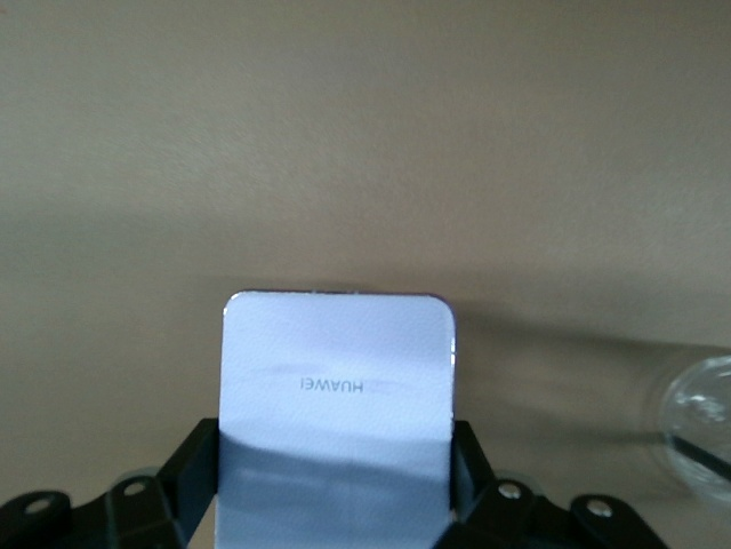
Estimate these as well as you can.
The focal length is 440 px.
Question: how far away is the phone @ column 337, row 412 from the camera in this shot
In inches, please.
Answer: 5.2 in, roughly.

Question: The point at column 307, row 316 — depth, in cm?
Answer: It's about 13.7 cm away.

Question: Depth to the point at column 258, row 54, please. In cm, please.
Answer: It's 17.8 cm away.

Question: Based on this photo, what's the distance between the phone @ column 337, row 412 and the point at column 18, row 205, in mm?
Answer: That's roughly 176 mm.

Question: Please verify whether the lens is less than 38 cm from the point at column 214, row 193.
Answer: yes

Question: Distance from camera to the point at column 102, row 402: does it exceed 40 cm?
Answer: no

